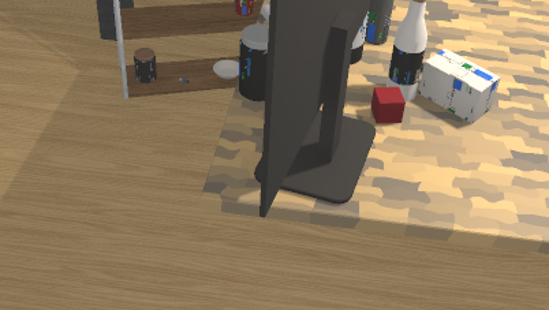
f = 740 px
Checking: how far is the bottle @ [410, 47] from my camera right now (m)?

1.35 metres, roughly.

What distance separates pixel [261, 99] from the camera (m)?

Its depth is about 1.40 metres.

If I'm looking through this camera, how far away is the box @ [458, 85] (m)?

1.37 metres from the camera.

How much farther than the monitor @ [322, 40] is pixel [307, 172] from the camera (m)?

0.18 metres.

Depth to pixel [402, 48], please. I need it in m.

1.36 metres from the camera.

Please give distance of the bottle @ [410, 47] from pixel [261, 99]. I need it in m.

I'd say 0.29 metres.

